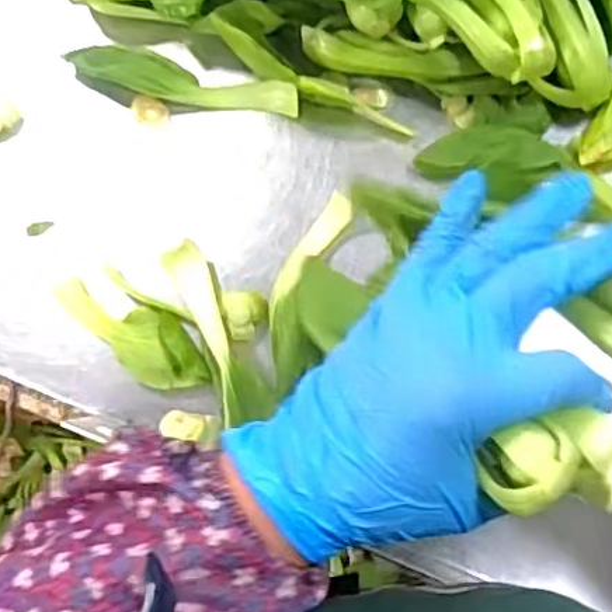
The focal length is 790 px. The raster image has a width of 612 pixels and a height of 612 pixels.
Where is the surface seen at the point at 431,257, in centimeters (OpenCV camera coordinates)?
(4.8, -1.8, 29.8)

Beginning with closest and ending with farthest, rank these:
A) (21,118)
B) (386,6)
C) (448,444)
1. (448,444)
2. (386,6)
3. (21,118)

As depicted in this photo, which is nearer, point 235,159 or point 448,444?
point 448,444

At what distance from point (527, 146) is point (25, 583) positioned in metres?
0.359

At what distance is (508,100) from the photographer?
1.666ft

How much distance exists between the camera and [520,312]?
269 millimetres

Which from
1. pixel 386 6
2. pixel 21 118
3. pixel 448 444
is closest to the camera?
pixel 448 444

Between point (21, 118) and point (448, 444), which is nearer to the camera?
point (448, 444)

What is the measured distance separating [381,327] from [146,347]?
0.245 metres

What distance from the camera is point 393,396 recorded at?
0.268 m

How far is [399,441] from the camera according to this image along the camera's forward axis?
263 millimetres

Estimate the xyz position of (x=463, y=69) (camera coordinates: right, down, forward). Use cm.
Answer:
(9.9, -14.6, 49.2)

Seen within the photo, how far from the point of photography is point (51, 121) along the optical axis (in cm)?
56.4

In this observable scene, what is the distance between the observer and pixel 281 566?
0.886 feet

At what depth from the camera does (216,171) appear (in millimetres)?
523

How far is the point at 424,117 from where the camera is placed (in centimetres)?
52.0

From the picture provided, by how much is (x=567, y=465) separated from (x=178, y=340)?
0.921 ft

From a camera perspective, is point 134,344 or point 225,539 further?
point 134,344

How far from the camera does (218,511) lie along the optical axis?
26.7 cm

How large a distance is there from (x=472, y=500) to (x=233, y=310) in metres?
0.246

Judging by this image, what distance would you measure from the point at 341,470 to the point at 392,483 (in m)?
0.018

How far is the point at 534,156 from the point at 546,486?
272 mm

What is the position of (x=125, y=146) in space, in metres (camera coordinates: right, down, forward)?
(-0.115, -0.102, 0.544)
